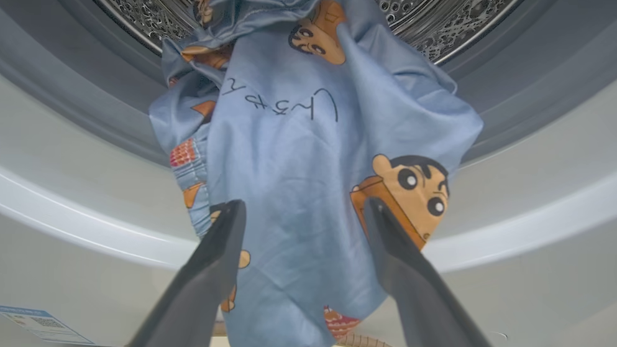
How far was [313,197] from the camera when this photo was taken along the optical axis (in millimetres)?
129

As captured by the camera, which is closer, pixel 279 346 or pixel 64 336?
pixel 279 346

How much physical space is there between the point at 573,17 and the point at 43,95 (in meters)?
0.243

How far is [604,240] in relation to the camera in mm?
187

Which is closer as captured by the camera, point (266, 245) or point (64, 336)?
point (266, 245)

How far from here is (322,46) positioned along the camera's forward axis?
0.512ft

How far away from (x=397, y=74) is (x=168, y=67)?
13.4cm

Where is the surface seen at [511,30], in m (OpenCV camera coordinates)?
(0.112, -0.079, 0.164)

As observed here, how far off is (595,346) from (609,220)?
41.3 centimetres

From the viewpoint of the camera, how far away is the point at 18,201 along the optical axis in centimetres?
16.7

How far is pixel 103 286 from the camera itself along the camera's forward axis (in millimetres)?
229

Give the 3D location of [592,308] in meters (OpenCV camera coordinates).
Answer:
(0.250, 0.119, 0.273)

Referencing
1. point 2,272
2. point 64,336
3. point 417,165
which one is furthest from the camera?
point 64,336

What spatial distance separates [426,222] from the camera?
0.413 ft

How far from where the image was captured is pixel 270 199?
0.419 feet

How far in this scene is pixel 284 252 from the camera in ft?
0.438

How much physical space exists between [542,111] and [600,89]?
0.085 ft

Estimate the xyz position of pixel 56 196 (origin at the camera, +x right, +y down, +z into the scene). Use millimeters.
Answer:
(-153, 14, 179)

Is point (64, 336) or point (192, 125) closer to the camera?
point (192, 125)

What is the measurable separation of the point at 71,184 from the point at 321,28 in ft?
0.563

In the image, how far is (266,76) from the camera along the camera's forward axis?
0.143 m

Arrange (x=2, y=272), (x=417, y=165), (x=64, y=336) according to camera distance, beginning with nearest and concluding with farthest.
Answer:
(x=417, y=165), (x=2, y=272), (x=64, y=336)
